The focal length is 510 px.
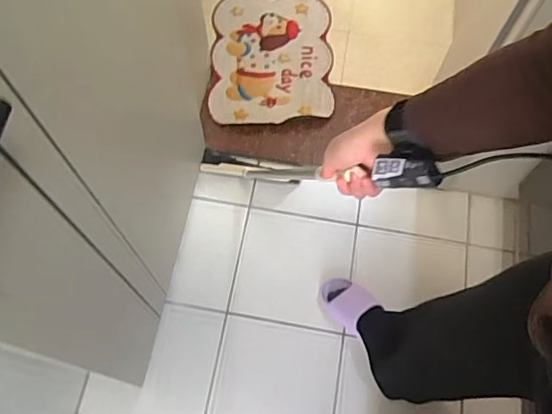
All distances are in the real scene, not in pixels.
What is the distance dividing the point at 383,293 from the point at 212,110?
28.21 inches

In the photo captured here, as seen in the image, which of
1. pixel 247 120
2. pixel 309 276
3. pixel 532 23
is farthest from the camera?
pixel 247 120

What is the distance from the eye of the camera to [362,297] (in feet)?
4.251

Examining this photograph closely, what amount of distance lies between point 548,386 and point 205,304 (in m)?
1.033

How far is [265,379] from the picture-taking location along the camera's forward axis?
1264 mm

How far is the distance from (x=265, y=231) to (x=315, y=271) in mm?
179

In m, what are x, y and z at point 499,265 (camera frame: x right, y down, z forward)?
(0.587, 0.153, 1.338)

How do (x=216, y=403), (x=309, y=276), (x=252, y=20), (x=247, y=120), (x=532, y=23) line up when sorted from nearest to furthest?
(x=532, y=23)
(x=216, y=403)
(x=309, y=276)
(x=247, y=120)
(x=252, y=20)

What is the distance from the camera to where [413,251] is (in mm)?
1368

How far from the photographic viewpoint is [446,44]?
1.567 m

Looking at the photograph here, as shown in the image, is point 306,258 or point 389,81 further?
point 389,81

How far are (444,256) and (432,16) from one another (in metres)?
0.889

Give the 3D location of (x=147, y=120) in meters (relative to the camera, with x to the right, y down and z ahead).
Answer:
(-0.357, -0.241, 1.398)

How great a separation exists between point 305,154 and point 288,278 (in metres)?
0.362

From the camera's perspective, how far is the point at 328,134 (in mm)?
1471

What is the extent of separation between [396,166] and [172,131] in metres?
1.017

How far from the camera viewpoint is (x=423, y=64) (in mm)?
1551

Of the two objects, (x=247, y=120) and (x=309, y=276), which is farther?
(x=247, y=120)

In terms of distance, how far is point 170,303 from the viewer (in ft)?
4.302

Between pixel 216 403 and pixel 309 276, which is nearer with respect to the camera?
pixel 216 403

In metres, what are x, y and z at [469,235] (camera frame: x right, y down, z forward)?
(0.523, 0.078, 1.379)

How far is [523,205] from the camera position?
4.496ft

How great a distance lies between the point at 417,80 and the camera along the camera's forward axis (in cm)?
154.1
